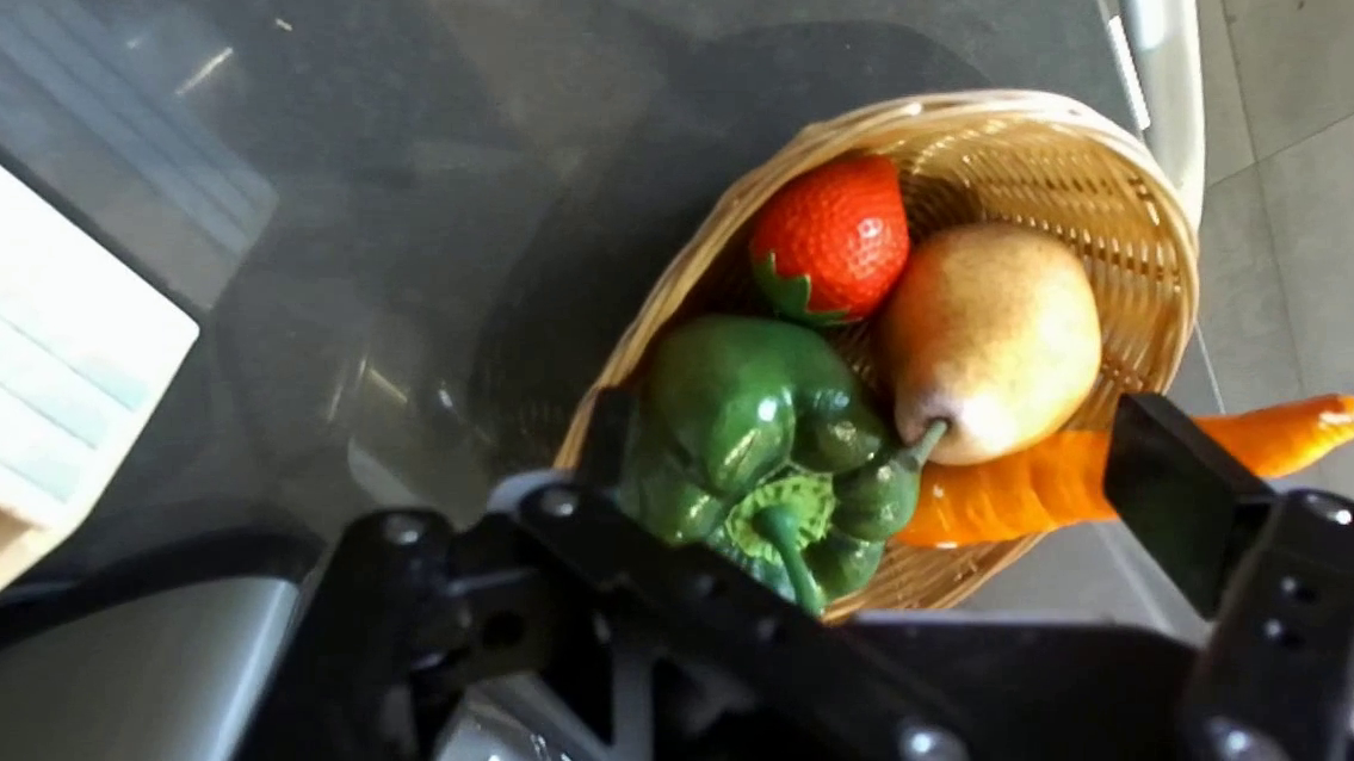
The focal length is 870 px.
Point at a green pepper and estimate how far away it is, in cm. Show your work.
Pixel: (771, 470)
Edges: (641, 387), (907, 519)
Apparent size = sqrt((907 - 641)**2 + (519 - 387)**2) = 297 px
True size ~ 8.0 cm
Distance = focal length * true size / apparent size = 870 * 8.0 / 297 = 23.4 cm
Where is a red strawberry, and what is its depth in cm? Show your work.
Pixel: (829, 243)
Edges: (751, 260), (907, 228)
Apparent size = sqrt((907 - 751)**2 + (260 - 228)**2) = 159 px
True size ~ 4.3 cm
Distance = focal length * true size / apparent size = 870 * 4.3 / 159 = 23.5 cm
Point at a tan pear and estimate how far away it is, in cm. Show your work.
Pixel: (988, 321)
Edges: (963, 227), (1016, 450)
Apparent size = sqrt((1016 - 963)**2 + (450 - 227)**2) = 229 px
True size ~ 6.2 cm
Distance = focal length * true size / apparent size = 870 * 6.2 / 229 = 23.6 cm
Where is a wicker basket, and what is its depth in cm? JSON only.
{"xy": [1009, 154], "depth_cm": 24.0}
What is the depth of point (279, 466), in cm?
31.8
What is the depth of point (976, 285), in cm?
22.6
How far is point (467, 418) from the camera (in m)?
0.313
